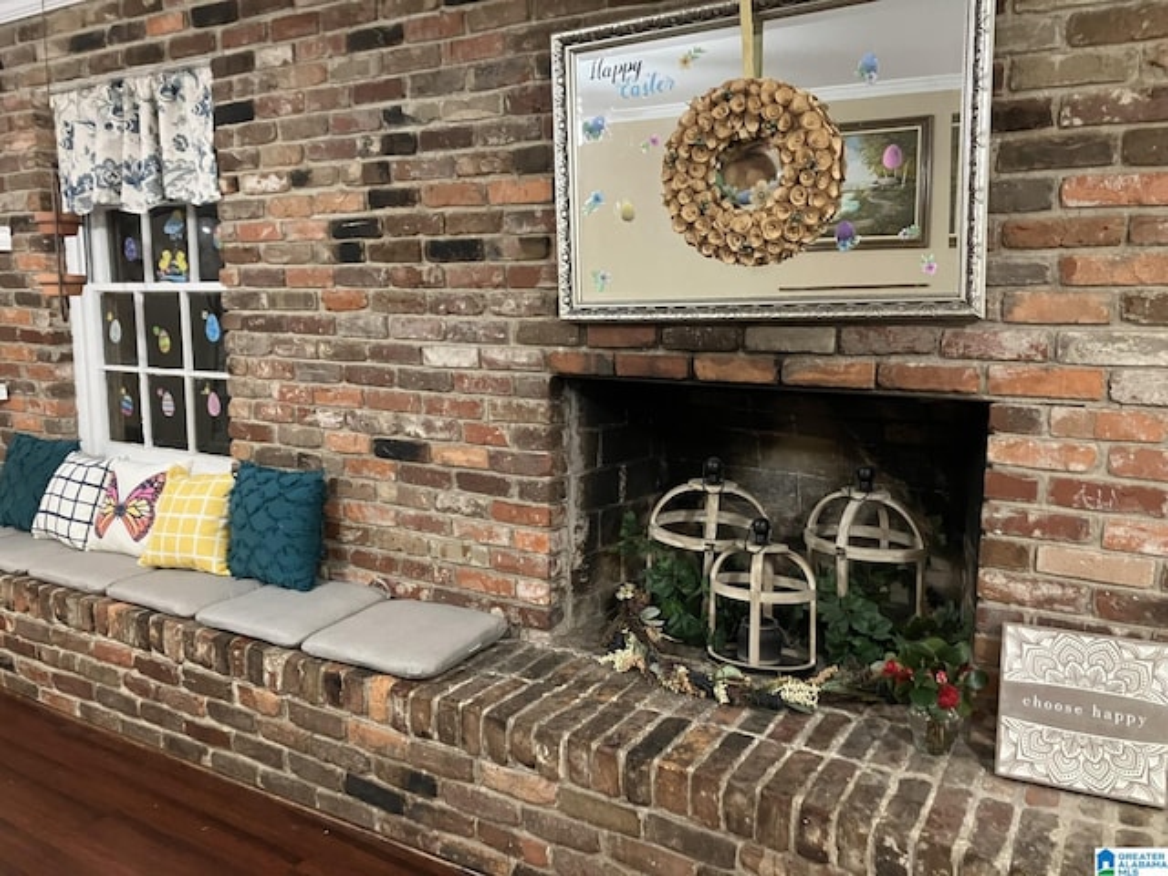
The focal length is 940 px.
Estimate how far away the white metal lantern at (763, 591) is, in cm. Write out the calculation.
Edges: (761, 517), (761, 672)
True size ≈ 38.9 cm
Size in the image = 672 - 517 = 155 px
Depth = focal length · true size / size in the image = 940 · 38.9 / 155 = 235.9 cm
